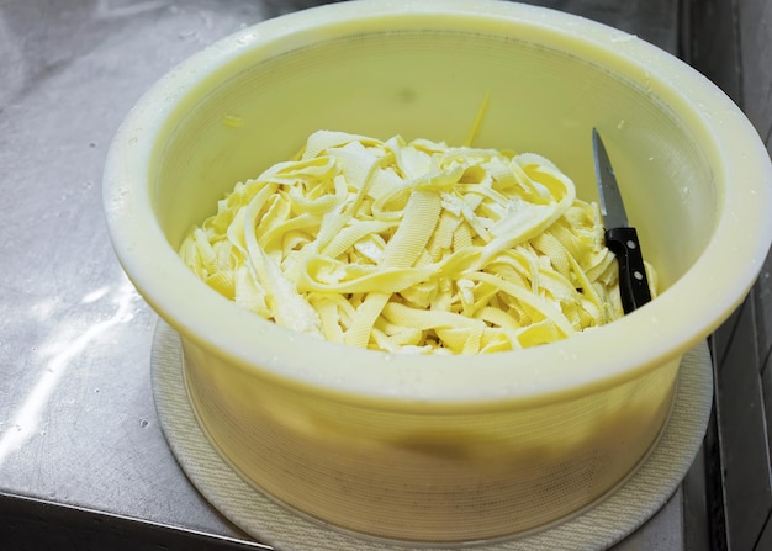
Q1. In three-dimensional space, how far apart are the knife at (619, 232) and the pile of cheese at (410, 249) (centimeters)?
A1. It comes to 21.7 cm.

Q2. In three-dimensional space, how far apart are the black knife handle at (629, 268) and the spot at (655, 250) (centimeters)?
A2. It comes to 9.0 cm.

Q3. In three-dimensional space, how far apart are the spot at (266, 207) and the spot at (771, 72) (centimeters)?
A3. It comes to 62.3 cm.

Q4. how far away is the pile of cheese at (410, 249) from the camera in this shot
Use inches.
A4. The depth is 44.7 in.

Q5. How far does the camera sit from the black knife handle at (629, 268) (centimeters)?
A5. Estimated at 116.9 cm.

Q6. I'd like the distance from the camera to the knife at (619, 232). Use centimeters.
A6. Roughly 119.9 cm.

